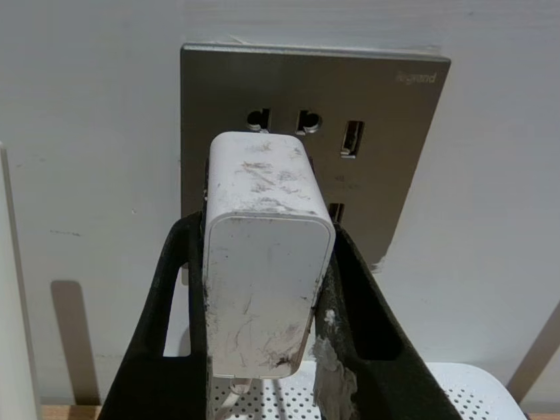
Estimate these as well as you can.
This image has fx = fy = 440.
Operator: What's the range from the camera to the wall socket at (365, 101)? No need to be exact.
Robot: Roughly 15 cm.
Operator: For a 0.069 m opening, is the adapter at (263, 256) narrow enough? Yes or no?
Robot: Yes.
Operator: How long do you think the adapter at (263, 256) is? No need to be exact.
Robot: Roughly 7 cm.
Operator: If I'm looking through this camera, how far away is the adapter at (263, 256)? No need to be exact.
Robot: Roughly 10 cm.
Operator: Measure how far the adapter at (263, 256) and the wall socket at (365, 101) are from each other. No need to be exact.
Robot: Roughly 9 cm.
